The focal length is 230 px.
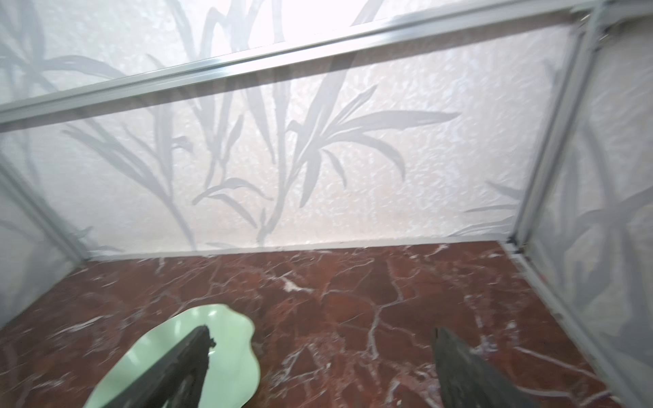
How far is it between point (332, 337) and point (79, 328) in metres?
0.544

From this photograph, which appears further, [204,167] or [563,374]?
[204,167]

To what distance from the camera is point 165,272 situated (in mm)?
584

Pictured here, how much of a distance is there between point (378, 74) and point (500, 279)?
403mm

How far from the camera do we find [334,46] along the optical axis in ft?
1.188

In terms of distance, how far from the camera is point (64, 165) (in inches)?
22.36

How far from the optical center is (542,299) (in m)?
0.370

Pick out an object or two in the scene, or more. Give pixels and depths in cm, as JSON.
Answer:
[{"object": "bowl", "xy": [230, 352], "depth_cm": 36.9}]

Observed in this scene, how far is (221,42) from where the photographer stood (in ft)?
1.315

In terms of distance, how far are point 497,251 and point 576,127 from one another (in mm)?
231

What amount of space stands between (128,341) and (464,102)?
29.52 inches

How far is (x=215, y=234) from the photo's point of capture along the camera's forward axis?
0.629m

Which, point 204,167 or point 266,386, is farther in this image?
point 204,167

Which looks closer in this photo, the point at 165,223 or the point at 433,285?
the point at 433,285

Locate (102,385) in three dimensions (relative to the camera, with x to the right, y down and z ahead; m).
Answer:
(-0.296, 0.232, 0.315)

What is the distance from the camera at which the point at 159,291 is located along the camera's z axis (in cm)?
53.4

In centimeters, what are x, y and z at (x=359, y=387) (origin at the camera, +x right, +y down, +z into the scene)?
(5.8, 23.7, 31.9)

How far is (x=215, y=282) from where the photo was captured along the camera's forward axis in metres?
0.525
